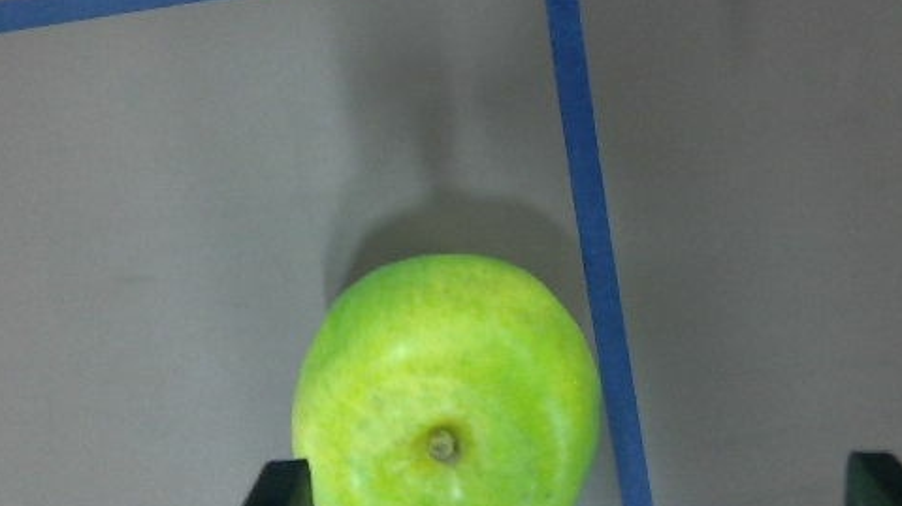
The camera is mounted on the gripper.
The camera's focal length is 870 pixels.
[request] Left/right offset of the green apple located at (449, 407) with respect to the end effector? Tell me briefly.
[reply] For the green apple located at (449, 407): 2.7 centimeters to the left.
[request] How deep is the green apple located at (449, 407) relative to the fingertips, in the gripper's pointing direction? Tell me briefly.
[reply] Roughly 5.0 centimeters ahead of the tips.
